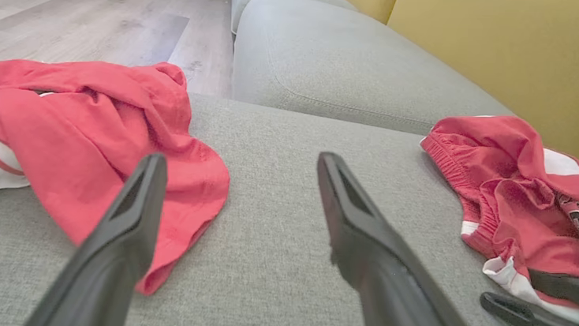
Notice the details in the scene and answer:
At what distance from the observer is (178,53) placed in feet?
5.351

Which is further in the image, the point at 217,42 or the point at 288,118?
the point at 217,42

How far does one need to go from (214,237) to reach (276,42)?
69.9 cm

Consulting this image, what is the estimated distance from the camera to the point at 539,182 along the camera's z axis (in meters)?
0.318

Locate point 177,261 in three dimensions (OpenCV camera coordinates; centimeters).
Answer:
(-6.2, 5.5, 21.2)

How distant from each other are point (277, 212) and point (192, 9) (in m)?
2.515

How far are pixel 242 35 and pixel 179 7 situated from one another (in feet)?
4.867

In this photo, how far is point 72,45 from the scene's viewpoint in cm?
140.1

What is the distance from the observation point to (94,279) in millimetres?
65

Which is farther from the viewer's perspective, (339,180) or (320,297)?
(320,297)

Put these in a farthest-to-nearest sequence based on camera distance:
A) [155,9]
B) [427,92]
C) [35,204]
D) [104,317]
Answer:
1. [155,9]
2. [427,92]
3. [35,204]
4. [104,317]

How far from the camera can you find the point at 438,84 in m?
0.807

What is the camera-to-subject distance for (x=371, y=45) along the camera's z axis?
3.057 ft

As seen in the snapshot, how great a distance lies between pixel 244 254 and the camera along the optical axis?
0.232 m

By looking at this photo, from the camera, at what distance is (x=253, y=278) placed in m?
0.220

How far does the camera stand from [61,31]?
1480mm

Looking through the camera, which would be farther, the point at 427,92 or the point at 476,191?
the point at 427,92

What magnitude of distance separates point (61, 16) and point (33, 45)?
18.04 inches

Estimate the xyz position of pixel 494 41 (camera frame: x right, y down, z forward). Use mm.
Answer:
(523, -312, 1028)

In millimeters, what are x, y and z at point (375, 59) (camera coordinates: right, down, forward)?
(181, -219, 831)

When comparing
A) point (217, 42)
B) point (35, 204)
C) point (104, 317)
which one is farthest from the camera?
point (217, 42)

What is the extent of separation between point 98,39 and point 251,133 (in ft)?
4.854
